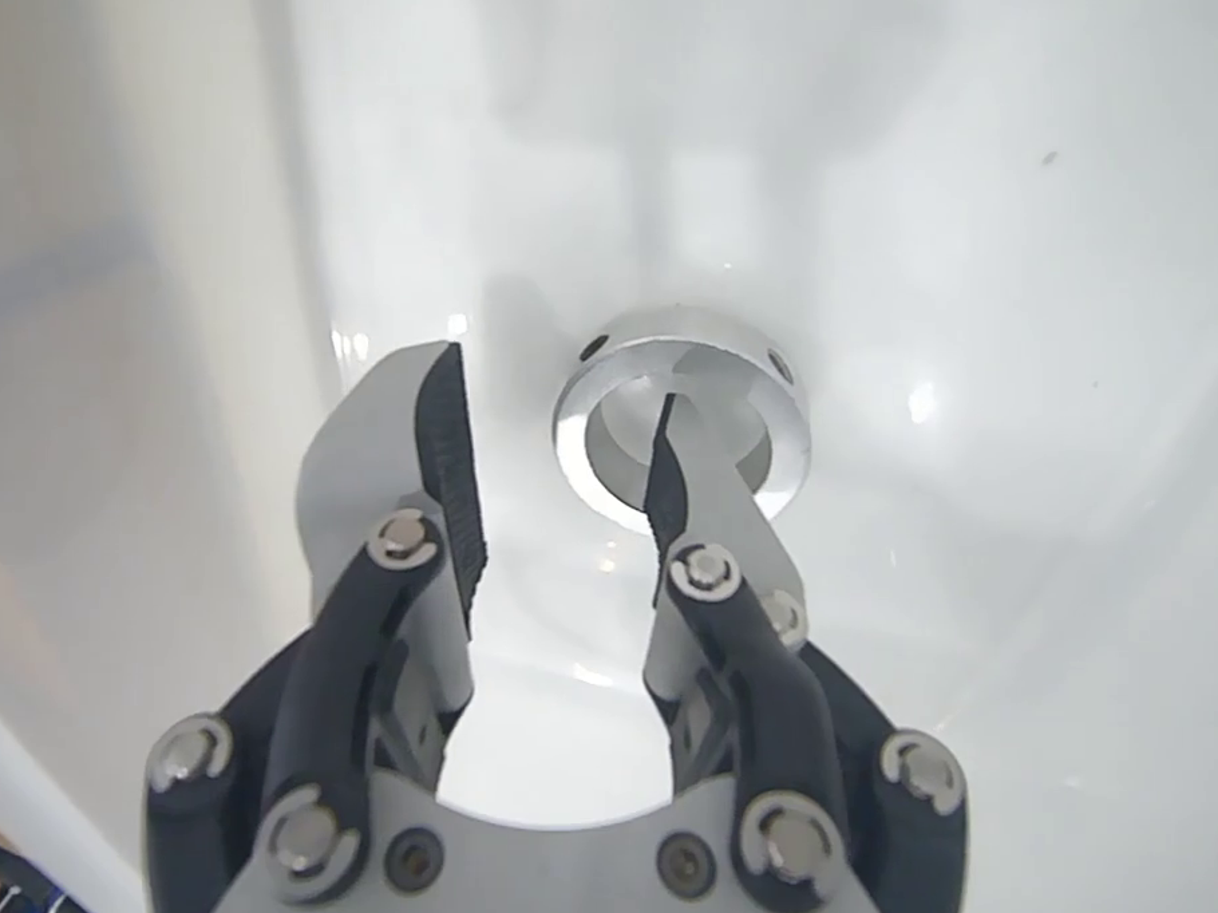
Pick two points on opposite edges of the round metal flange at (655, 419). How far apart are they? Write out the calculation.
Real size ≈ 5.0 cm
Edges: (555, 432), (805, 400)
Size in pixels = √((805 − 555)² + (432 − 400)²) = 252 px
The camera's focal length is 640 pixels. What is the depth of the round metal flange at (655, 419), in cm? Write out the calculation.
Distance from the camera = focal length × real size / size in pixels = 640 × 5.0 / 252 = 12.7 cm
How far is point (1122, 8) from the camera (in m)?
0.084
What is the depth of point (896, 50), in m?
0.094
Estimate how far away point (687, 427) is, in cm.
11.9
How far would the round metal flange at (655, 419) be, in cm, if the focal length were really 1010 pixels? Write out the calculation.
Distance from the camera = focal length × real size / size in pixels = 1010 × 5.0 / 252 = 20.0 cm
